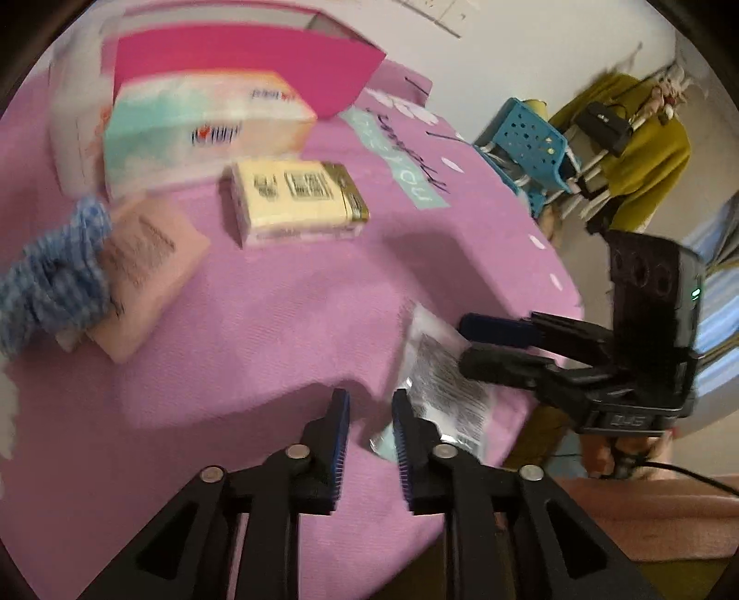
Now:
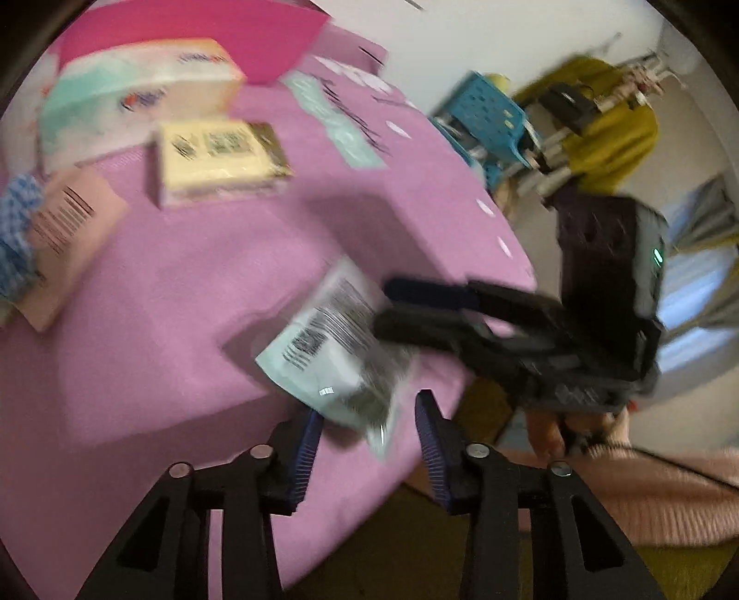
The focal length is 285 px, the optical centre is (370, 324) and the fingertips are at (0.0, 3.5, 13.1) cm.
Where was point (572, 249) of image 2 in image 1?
[623, 288]
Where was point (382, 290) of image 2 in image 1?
[458, 331]
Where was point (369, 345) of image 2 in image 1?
[457, 387]
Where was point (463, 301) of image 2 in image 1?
[530, 338]
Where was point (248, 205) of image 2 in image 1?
[328, 247]
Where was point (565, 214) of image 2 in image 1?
[615, 252]
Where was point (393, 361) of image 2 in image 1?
[476, 400]
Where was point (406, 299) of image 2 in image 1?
[480, 338]
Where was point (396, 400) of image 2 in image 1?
[483, 441]
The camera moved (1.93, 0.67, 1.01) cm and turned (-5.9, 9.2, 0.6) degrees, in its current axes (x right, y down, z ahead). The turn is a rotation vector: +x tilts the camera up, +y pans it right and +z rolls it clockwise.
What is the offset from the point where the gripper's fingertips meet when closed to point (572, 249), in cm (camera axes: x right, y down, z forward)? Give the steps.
Same point in image 1: (623, 288)
Lens distortion: too large to triangulate
Depth ≈ 14.0 cm
Right of the camera ≈ 12.5 cm
Down from the camera ≈ -4.6 cm
Offset = (right, down, depth) - fingertips = (12.5, -4.6, 14.0) - (0.0, 3.5, 13.1) = (12.5, -8.1, 0.9) cm
Between the fingers? no
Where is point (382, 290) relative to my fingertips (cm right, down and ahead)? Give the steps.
Same point in image 1: (458, 331)
Lens distortion: too large to triangulate
Depth ≈ 17.5 cm
Right of the camera = (x - centre x) × depth / focal length = (382 - 370) × 17.5 / 285 = 0.7 cm
Down from the camera = (y - centre y) × depth / focal length = (290 - 324) × 17.5 / 285 = -2.1 cm
Offset = (right, down, depth) - fingertips = (0.7, -2.1, 17.5) - (0.0, 3.5, 13.1) = (0.7, -5.6, 4.4) cm
Between the fingers? no
